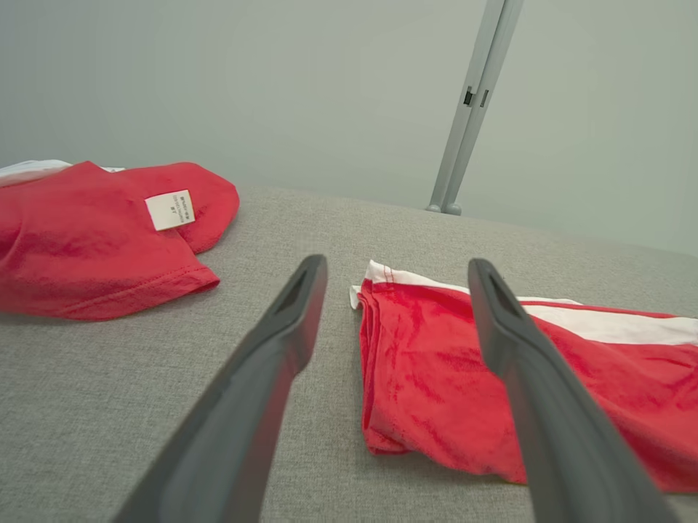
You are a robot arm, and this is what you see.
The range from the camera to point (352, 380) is 22.1 centimetres.
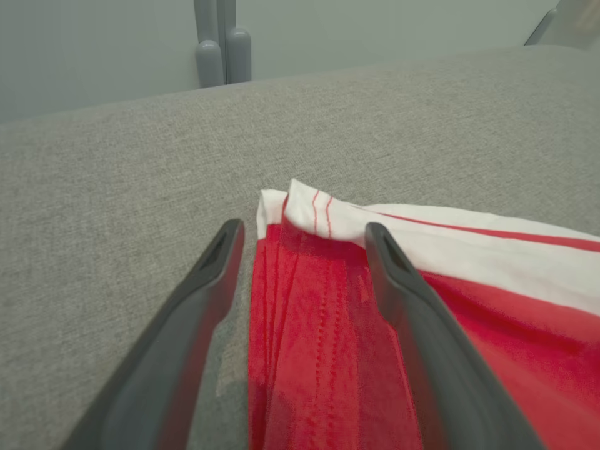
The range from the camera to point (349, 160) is 16.1 centimetres.
